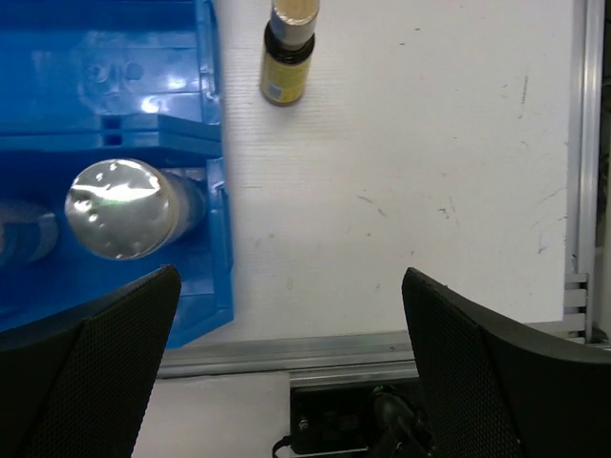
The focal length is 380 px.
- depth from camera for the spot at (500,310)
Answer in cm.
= 41.1
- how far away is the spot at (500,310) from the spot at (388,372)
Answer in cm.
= 14.3
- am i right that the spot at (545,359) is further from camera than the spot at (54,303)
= No.
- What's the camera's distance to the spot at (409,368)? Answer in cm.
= 40.6
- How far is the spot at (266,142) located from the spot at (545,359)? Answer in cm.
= 33.3
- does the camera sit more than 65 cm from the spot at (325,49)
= No.
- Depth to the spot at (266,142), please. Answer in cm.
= 36.7
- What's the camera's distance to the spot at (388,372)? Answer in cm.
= 40.3
